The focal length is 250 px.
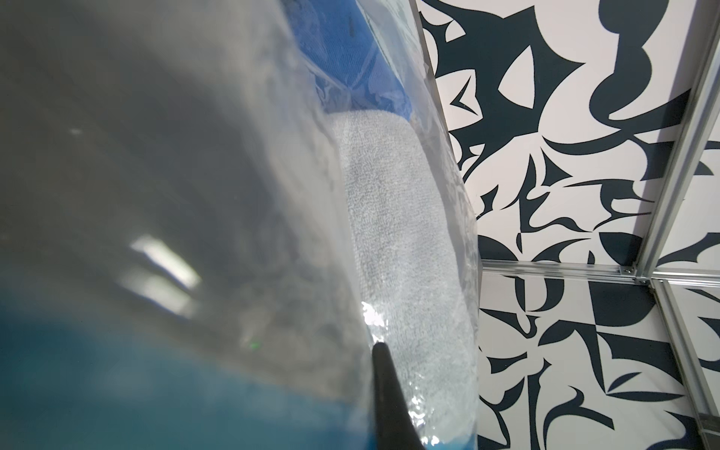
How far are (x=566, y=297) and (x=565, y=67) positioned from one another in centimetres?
63.2

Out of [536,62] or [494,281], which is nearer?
[536,62]

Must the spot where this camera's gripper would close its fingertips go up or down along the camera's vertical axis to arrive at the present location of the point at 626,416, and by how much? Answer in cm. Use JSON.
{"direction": "down", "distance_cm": 37.7}

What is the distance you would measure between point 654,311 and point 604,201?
12.67 inches

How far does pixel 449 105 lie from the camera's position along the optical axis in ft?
1.90

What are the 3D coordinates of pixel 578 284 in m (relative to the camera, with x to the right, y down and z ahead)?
(0.657, 0.196, 0.780)

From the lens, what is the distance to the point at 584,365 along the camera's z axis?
2.158 feet

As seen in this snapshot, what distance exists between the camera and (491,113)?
56.1 cm

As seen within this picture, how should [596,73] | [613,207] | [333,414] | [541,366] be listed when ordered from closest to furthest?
[333,414] < [596,73] < [613,207] < [541,366]

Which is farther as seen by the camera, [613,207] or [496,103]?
[613,207]

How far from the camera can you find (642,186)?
56.4 cm

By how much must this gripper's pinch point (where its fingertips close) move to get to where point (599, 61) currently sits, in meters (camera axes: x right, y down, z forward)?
(0.409, -0.306, 0.346)

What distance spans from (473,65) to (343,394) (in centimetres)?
57.0

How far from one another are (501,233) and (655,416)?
48.8cm

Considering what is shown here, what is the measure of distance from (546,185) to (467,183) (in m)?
0.19

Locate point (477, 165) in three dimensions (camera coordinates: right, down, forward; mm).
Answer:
(293, -127, 665)

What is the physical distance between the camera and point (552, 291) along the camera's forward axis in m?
0.80

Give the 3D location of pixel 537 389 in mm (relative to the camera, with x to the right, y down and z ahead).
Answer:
(454, 432, 670)

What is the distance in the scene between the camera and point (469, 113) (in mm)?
575

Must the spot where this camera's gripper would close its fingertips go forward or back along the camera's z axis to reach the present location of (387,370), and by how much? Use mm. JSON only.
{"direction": "back", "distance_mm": 17}

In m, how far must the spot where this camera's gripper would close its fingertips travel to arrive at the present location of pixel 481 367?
0.84

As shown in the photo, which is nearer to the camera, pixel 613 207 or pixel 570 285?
pixel 613 207

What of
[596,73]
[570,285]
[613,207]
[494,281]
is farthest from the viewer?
[494,281]

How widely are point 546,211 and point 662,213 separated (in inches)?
8.45

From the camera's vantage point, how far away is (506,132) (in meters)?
0.58

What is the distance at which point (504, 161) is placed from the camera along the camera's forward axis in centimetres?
63.4

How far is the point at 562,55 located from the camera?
0.45 meters
